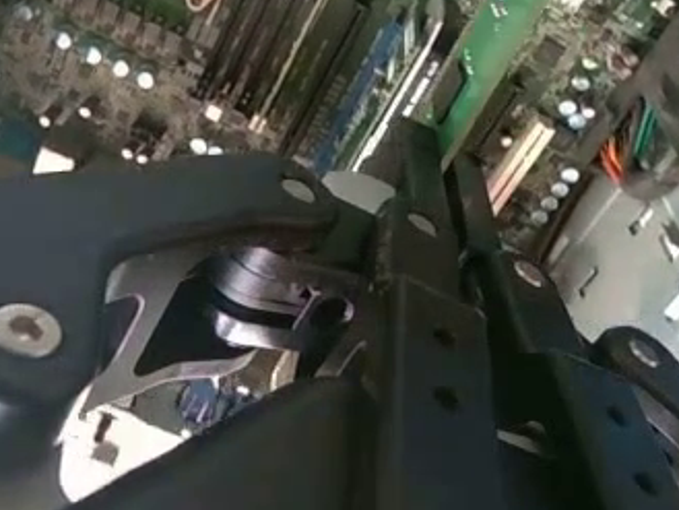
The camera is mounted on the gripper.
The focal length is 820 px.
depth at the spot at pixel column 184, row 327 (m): 0.110
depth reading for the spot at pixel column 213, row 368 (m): 0.112
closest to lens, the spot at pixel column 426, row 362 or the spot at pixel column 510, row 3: spot at pixel column 426, row 362
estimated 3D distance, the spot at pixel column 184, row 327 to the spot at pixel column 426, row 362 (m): 0.037
